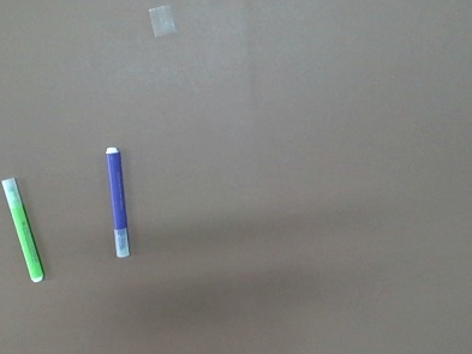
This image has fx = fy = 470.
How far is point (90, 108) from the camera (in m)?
0.539
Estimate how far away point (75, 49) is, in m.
0.525
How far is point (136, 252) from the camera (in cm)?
57.5
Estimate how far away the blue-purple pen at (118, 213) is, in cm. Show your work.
Actual span: about 13.4 cm
Edge pixels: (112, 147), (123, 257)
Span in the image = sqrt((123 - 112)^2 + (257 - 147)^2) = 111 px
Depth = focal length * actual span / span in the image = 470 * 13.4 / 111 = 56.7 cm
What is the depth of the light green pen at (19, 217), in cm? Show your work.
Actual span: about 13.2 cm
Edge pixels: (8, 178), (39, 281)
Span in the image = sqrt((39 - 8)^2 + (281 - 178)^2) = 108 px
Depth = focal length * actual span / span in the image = 470 * 13.2 / 108 = 57.4 cm
